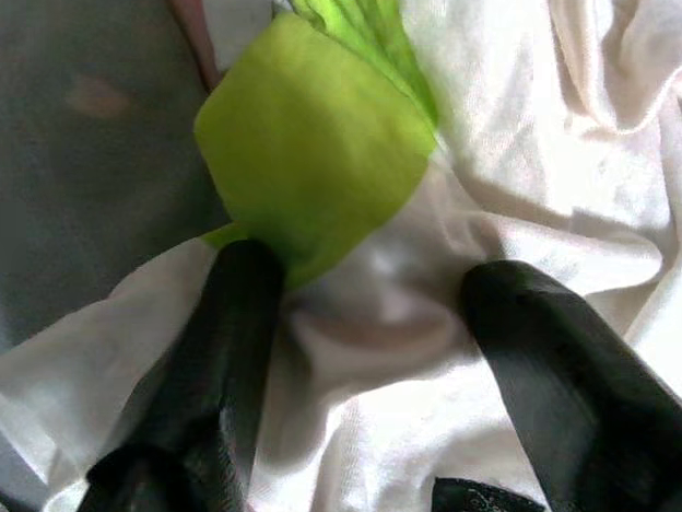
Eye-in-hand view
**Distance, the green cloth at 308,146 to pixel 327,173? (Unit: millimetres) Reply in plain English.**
The vector from the green cloth at 308,146 to pixel 327,173 has a length of 7 millimetres.

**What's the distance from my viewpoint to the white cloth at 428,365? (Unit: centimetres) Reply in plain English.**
Looking through the camera, the white cloth at 428,365 is about 9.2 centimetres away.

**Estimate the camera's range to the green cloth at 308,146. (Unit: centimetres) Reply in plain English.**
Seen from the camera, the green cloth at 308,146 lies at a depth of 9.2 centimetres.

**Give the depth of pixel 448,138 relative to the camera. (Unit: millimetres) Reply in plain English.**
In this image, the depth of pixel 448,138 is roughly 98 millimetres.

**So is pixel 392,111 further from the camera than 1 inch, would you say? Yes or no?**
yes

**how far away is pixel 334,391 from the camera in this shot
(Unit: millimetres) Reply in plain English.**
In this image, the depth of pixel 334,391 is roughly 89 millimetres.

